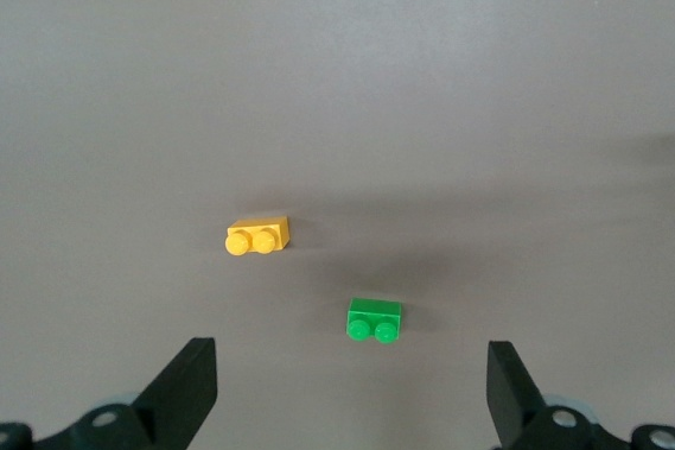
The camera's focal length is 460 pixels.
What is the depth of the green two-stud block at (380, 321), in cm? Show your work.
Actual size ≈ 6.3 cm
Endpoints: (346, 318), (400, 323)
Size in the image = sqrt((400 - 346)^2 + (323 - 318)^2) = 54 px
Distance from the camera = focal length * actual size / size in the image = 460 * 6.3 / 54 = 53.7 cm
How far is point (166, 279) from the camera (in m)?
0.584
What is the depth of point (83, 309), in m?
0.595
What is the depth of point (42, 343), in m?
0.606
